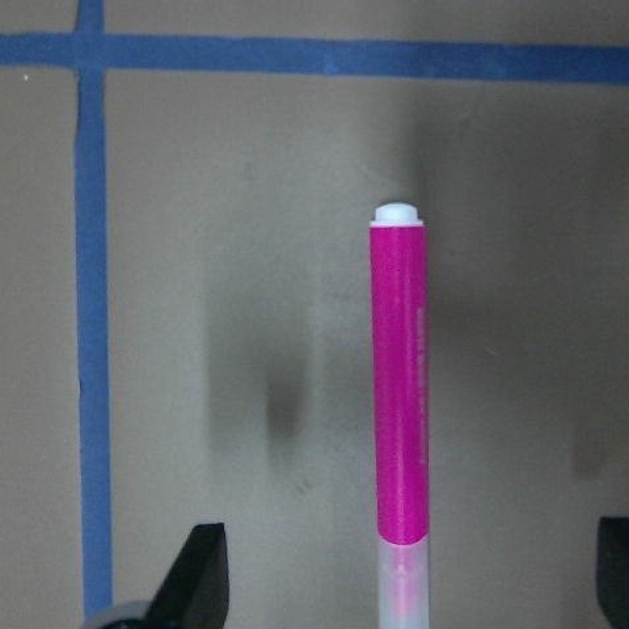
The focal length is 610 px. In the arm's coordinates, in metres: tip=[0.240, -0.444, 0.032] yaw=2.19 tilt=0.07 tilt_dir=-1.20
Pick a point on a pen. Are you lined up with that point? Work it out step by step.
Pen: pixel (397, 229)
Going straight down, the gripper lands at: (408, 508)
Gap right in the image: about -0.002 m
Gap up in the image: about 0.080 m
Image right, in the arm's axes = (cos(yaw), sin(yaw)) = (cos(2.19), sin(2.19)) = (-0.580, 0.814)
Image up, in the arm's axes = (-sin(yaw), cos(yaw)) = (-0.814, -0.580)
Move = gap right * image right + gap up * image up = -0.002 * (-0.580, 0.814) + 0.080 * (-0.814, -0.580) = (-0.064, -0.048) m
Goal = tip + move = (0.240, -0.444) + (-0.064, -0.048) = (0.176, -0.492) m
Length of the move = sqrt((-0.064)^2 + (-0.048)^2) = 0.080 m
Lined up (within 0.02 m)? 0.080 >= 0.02, so no
